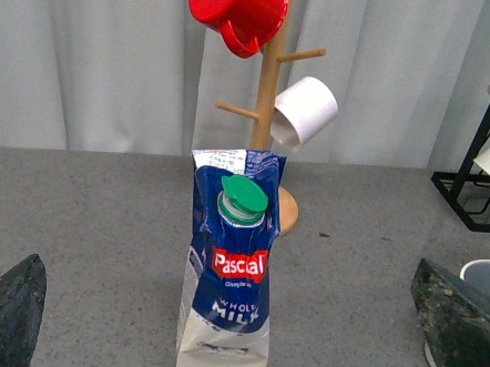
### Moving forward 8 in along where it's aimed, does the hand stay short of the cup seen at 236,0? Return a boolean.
true

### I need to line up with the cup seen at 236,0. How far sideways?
36 mm right.

